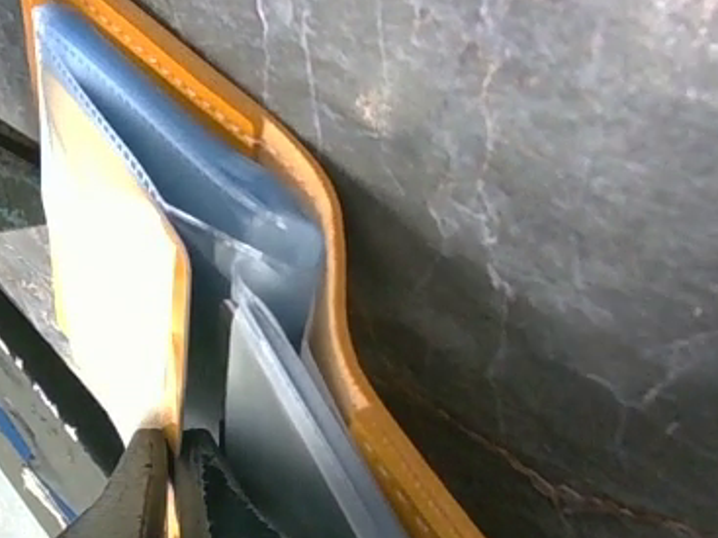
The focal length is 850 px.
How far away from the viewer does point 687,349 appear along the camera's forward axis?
82mm

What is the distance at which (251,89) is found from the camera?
0.112 metres

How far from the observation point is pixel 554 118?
0.082m

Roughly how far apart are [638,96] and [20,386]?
0.247m

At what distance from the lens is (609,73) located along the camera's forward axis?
0.077 metres

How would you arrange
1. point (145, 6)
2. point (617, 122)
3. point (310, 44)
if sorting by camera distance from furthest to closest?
point (145, 6)
point (310, 44)
point (617, 122)

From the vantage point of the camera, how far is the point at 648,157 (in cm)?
7.7

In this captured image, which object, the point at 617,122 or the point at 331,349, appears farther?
the point at 331,349

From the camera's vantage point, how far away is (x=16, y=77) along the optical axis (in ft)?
0.541

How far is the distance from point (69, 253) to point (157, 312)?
0.098 feet

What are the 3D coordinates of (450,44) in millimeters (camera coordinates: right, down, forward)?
(8, -21, 86)

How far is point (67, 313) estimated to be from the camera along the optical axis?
0.148 meters

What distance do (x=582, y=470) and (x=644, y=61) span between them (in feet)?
0.149

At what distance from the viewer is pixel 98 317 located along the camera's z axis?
0.450ft

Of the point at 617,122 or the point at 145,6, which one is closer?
the point at 617,122

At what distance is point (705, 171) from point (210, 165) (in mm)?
58

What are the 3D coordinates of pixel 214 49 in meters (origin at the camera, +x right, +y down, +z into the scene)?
(-0.019, -0.029, 0.113)

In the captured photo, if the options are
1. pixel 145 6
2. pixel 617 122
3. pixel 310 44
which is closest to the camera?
pixel 617 122

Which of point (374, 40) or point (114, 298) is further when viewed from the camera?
point (114, 298)

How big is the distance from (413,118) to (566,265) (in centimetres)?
2.2

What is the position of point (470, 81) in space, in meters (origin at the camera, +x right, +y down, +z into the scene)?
(0.010, -0.018, 0.086)

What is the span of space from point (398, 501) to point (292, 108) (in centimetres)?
4.9

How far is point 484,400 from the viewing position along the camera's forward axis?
0.344ft
